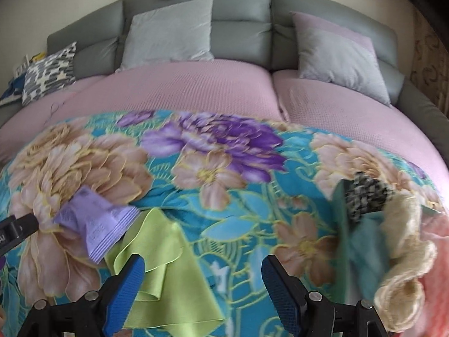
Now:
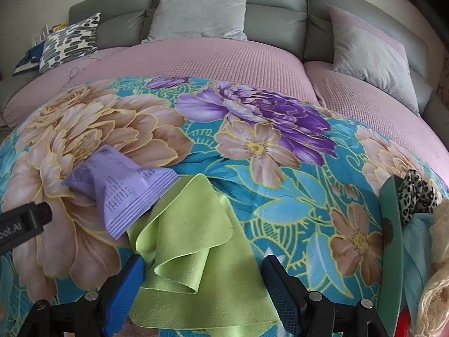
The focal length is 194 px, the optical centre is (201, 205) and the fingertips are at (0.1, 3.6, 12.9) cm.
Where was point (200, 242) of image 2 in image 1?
[158, 260]
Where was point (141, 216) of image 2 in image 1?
[114, 245]
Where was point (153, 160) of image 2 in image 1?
[122, 197]
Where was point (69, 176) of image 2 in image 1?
[58, 215]
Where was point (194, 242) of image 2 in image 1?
[153, 261]
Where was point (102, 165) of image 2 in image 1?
[82, 206]
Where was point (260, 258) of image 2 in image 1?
[207, 270]
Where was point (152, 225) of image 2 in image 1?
[123, 250]
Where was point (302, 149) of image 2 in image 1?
[251, 169]
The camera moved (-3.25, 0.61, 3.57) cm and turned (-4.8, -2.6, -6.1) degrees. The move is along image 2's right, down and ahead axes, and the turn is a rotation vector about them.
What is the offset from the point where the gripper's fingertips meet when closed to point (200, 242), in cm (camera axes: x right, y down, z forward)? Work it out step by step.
Same point in image 1: (158, 260)
Lens distortion: too large to triangulate
Depth by eye: about 11.2 cm
Right of the camera = (x - centre x) * depth / focal length = (200 - 201) * 11.2 / 194 = -0.1 cm
Down from the camera = (y - centre y) * depth / focal length = (242 - 205) * 11.2 / 194 = 2.1 cm
From the fingertips = (right, down, depth) - fingertips = (-0.1, 2.1, 11.2) - (0.1, 3.6, 12.9) = (-0.2, -1.5, -1.7) cm
Would closing now pinch that exact spot? no
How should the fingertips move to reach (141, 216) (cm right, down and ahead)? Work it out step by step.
Same point in image 1: (114, 245)
Lens distortion: too large to triangulate
Depth by eye: about 12.7 cm
Right of the camera: about -4.1 cm
Down from the camera: about 0.7 cm
From the fingertips = (right, down, depth) - fingertips = (-4.1, 0.7, 12.7) - (0.1, 3.6, 12.9) = (-4.2, -2.9, -0.2) cm
Would closing now pinch that exact spot? no
